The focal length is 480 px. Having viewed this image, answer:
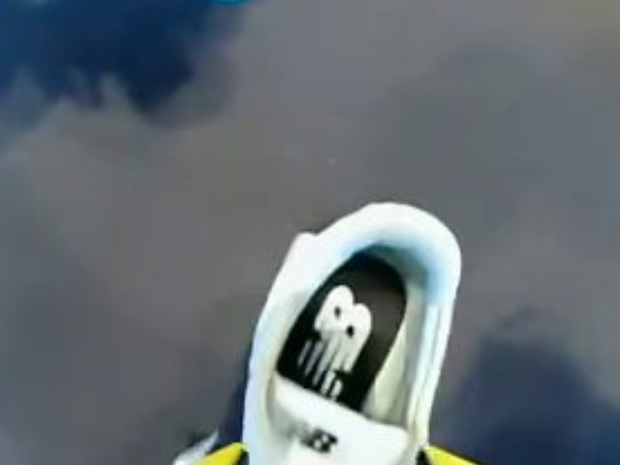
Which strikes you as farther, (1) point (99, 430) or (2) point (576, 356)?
(2) point (576, 356)

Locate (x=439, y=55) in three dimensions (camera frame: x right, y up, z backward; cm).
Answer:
(9.5, 13.5, -32.8)

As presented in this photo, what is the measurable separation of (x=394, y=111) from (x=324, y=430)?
222mm

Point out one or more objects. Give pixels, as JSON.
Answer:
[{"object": "white shoe", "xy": [338, 400]}]

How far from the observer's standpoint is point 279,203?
28.9cm

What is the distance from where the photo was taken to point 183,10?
318mm

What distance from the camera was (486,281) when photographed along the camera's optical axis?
0.952 ft

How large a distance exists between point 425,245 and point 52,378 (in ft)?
0.762

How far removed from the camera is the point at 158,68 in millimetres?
305

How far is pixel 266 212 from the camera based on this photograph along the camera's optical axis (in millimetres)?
287

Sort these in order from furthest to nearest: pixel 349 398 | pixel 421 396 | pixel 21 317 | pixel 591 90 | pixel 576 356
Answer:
pixel 591 90 > pixel 576 356 > pixel 21 317 > pixel 349 398 > pixel 421 396

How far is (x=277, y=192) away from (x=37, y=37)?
0.772ft

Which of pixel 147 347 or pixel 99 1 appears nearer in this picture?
pixel 147 347

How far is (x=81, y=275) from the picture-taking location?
267mm

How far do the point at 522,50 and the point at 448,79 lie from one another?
0.273ft

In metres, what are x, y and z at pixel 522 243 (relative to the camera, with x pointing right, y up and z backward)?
(0.144, -0.006, -0.299)

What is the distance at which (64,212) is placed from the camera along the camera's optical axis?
0.275 metres

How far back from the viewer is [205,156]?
0.292m
